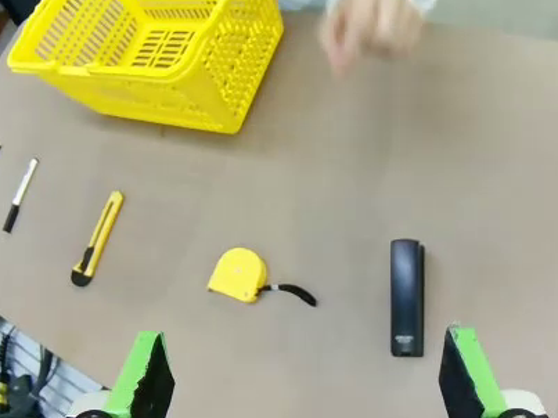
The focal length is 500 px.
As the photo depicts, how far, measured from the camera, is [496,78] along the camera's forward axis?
56.9cm

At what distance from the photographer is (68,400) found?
0.775 m

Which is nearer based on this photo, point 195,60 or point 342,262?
point 195,60

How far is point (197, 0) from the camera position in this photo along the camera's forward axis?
0.726m

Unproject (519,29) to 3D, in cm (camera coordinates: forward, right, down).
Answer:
(161.5, 88.1, -65.4)

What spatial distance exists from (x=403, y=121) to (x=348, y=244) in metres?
0.167

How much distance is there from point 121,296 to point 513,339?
47.9 cm

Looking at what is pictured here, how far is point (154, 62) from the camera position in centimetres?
78.5

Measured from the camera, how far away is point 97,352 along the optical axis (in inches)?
24.42

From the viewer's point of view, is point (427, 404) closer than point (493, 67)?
Yes

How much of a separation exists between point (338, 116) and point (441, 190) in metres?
0.165

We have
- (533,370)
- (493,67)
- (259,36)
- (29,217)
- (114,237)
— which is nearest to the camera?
(533,370)

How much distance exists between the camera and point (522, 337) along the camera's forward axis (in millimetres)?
454

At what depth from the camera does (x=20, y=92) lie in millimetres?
915

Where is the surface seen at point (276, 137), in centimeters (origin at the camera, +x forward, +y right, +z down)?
(64.6, -0.4, -9.2)

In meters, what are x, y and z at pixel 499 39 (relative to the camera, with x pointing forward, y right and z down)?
(0.587, 0.287, -0.220)

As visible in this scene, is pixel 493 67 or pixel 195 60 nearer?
pixel 195 60

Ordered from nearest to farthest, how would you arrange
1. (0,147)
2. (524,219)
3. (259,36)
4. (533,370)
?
(533,370), (524,219), (259,36), (0,147)

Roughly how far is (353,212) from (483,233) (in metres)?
0.149

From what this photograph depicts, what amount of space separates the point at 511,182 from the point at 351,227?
0.190m

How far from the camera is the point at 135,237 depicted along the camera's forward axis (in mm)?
666

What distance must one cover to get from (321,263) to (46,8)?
54.7 cm

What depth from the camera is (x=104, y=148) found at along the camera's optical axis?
75.1 cm
